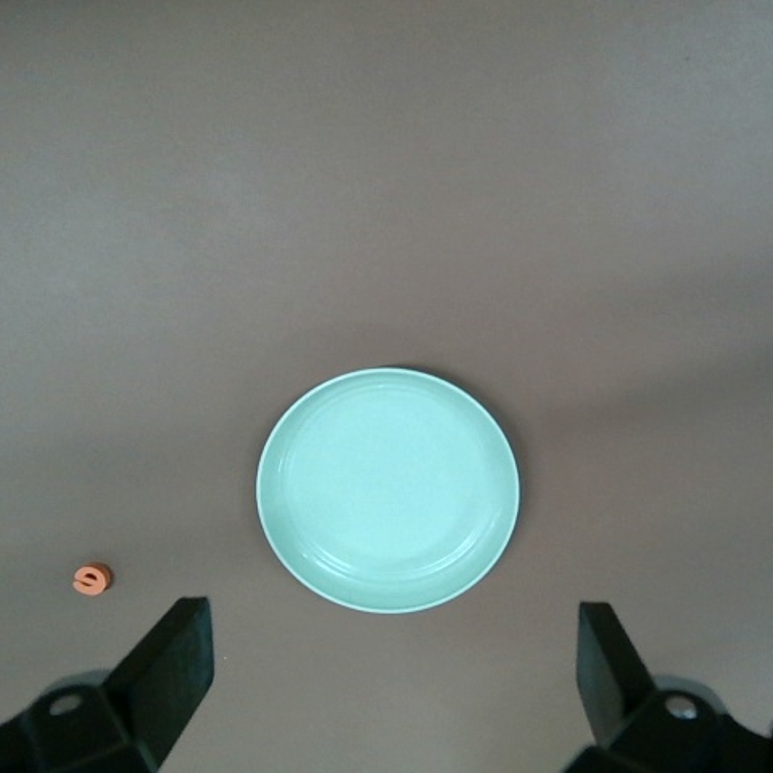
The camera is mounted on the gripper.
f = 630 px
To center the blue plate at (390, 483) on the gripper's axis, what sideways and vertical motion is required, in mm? 27 to the left, 52 down
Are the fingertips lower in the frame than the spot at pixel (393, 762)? no
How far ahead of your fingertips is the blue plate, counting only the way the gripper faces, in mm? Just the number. 323
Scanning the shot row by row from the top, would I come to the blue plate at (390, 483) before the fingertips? yes
